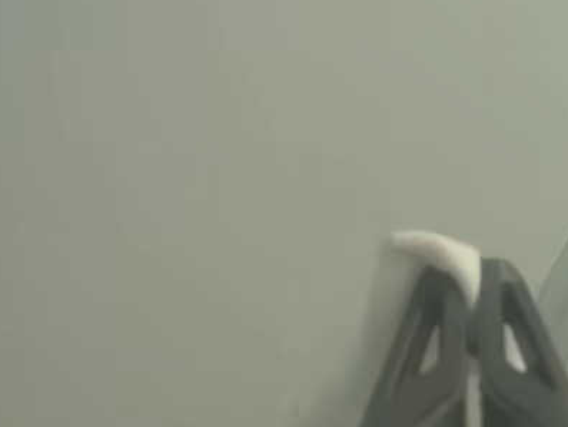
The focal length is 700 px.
**Question:** For this image, is the point at (421,25) less than 0.3 meters away from the camera?
1. No
2. Yes
**Answer:** 1

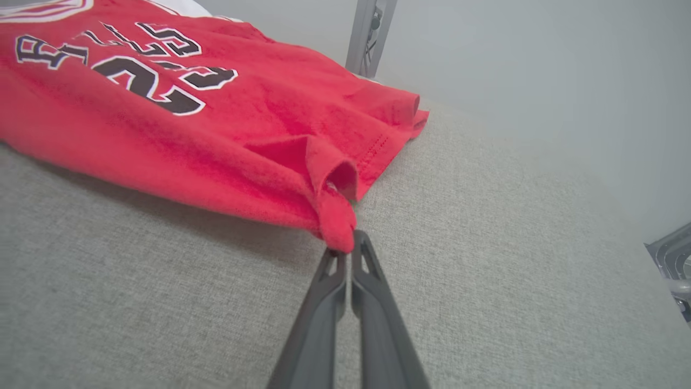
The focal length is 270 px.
**Question:** For this image, is the point at (212,35) less than 0.11 meters away from the camera?
1. No
2. Yes
**Answer:** 1

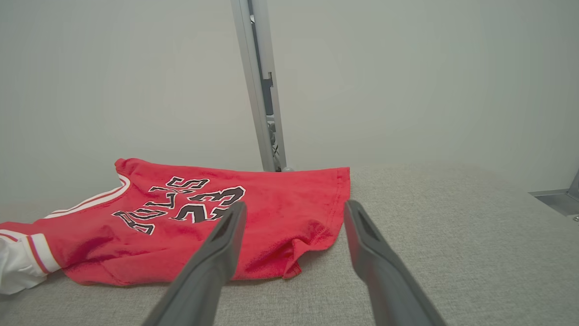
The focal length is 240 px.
**Question:** For this image, is the metal post at pixel (255,79) less than 0.25 meters away from the camera?
1. No
2. Yes
**Answer:** 1

